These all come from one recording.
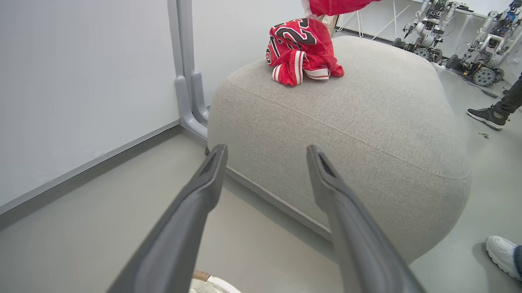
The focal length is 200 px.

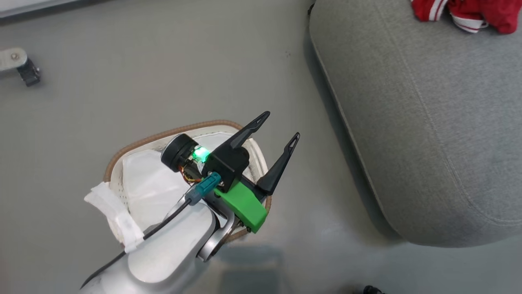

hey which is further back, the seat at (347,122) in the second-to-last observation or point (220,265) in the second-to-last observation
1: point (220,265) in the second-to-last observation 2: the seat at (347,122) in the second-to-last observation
1
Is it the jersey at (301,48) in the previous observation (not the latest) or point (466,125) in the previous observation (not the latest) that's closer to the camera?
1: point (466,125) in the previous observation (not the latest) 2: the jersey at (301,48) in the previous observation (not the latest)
2
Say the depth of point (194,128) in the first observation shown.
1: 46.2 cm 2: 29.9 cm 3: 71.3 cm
3
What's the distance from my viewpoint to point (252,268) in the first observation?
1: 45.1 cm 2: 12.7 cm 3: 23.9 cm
1
